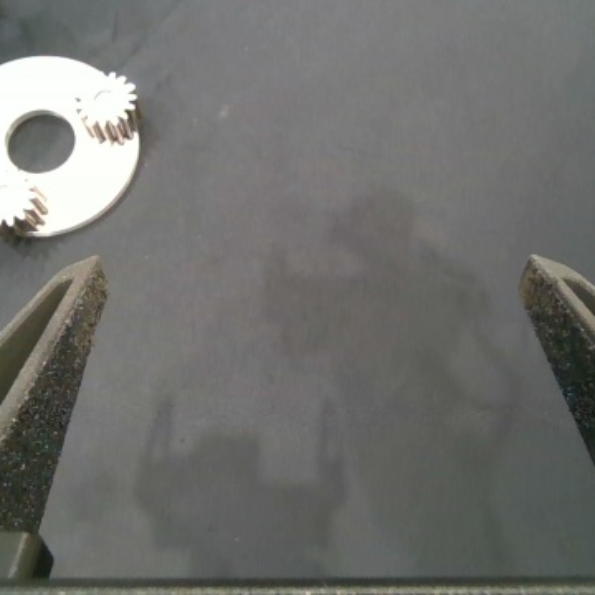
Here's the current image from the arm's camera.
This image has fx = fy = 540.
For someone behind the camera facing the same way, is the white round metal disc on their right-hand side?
no

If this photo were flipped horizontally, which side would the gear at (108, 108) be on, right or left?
right

